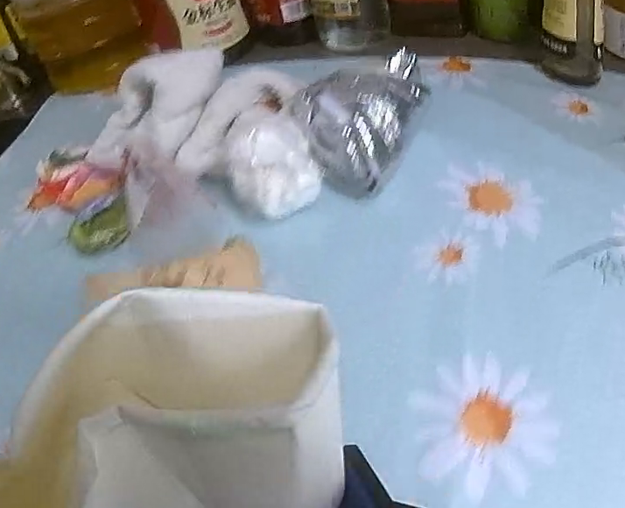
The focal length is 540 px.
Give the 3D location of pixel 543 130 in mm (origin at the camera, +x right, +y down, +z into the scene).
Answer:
(162, -85, 340)

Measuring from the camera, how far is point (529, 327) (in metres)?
0.24

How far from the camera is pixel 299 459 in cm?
8.6

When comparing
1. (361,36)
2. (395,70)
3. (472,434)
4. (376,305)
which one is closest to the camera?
(472,434)

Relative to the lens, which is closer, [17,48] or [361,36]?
[361,36]

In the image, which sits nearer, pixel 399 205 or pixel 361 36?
pixel 399 205

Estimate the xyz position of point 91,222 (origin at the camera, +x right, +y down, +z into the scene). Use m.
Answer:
(-0.131, -0.021, 0.302)

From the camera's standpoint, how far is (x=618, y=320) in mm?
238

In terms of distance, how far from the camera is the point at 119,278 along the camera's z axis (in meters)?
0.21

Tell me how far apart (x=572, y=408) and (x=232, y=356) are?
0.18m

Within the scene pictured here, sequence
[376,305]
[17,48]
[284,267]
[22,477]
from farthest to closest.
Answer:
[17,48] → [284,267] → [376,305] → [22,477]

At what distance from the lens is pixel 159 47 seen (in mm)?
436

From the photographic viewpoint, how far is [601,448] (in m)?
0.20

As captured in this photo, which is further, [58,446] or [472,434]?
[472,434]

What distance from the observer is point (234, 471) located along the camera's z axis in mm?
84

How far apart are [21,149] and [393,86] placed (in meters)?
0.32

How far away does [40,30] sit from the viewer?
1.395 feet

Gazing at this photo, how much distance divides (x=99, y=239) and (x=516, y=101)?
30.6 cm

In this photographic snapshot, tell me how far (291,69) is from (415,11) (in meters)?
0.12

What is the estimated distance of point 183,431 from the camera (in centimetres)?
8.0

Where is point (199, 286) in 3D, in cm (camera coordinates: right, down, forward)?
(-4.6, 1.3, 21.6)

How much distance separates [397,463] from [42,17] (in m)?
0.46

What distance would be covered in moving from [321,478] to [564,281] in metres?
0.21
